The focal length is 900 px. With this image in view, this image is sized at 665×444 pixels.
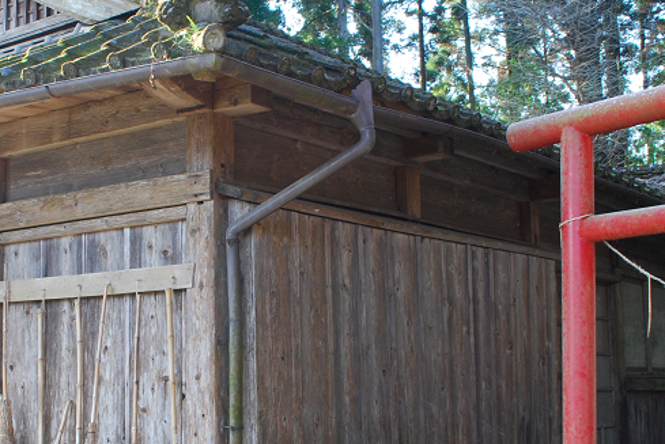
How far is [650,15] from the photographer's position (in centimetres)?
2532

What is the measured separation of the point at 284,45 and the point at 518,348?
10.9ft

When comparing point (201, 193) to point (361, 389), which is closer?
point (201, 193)

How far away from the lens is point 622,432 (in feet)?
33.2

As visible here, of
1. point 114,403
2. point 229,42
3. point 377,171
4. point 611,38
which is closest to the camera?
point 229,42

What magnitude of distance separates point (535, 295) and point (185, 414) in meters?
4.35

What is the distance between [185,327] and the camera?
497cm

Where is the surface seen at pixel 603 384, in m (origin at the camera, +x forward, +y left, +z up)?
(9.85, -2.78, -1.71)

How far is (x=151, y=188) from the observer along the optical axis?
5185mm

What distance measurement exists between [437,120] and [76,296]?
2564 mm

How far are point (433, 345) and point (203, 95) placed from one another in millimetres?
2797

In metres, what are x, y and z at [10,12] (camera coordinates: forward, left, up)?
(6.73, 2.46, 1.61)

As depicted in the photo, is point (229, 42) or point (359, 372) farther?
point (359, 372)

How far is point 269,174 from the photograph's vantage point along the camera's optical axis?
550cm

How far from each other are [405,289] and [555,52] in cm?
1935

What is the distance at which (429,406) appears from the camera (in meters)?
6.63

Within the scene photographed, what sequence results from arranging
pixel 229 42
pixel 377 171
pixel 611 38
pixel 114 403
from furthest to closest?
pixel 611 38 → pixel 377 171 → pixel 114 403 → pixel 229 42

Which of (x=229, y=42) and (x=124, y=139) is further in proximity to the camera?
(x=124, y=139)

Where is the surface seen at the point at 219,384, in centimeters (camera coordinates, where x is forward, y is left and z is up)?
(480, 61, -88)

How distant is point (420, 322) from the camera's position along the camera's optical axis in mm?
6653

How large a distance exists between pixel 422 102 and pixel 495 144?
1.15m

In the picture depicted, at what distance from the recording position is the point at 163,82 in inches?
184

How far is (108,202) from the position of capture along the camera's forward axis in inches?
210
